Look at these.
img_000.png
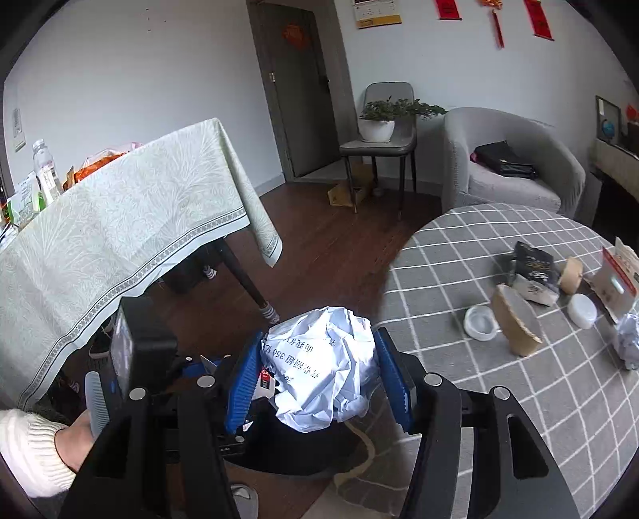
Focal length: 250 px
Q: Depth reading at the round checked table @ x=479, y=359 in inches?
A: Its depth is about 5.6 in.
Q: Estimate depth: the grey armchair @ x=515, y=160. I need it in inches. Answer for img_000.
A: About 32.9 in.
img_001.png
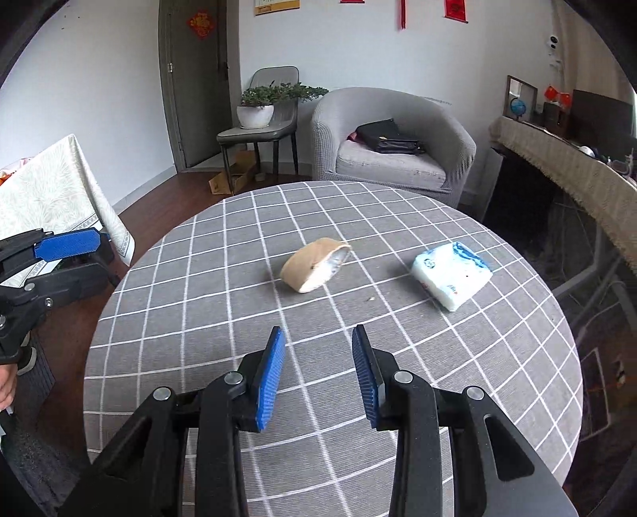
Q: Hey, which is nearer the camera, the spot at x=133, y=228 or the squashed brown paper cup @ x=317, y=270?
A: Pretty sure it's the squashed brown paper cup @ x=317, y=270.
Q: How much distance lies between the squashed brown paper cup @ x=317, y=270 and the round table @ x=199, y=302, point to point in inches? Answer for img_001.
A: Somewhere around 4.0 in.
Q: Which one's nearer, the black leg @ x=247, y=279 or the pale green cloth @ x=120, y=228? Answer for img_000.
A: The pale green cloth, I think.
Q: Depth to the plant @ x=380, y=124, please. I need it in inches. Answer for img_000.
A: Approximately 45.5 in.
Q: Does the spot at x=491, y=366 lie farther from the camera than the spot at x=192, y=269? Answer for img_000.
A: no
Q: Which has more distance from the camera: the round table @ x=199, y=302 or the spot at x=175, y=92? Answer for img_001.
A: Probably the spot at x=175, y=92.
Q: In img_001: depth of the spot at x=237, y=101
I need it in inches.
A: Somewhere near 85.5 in.
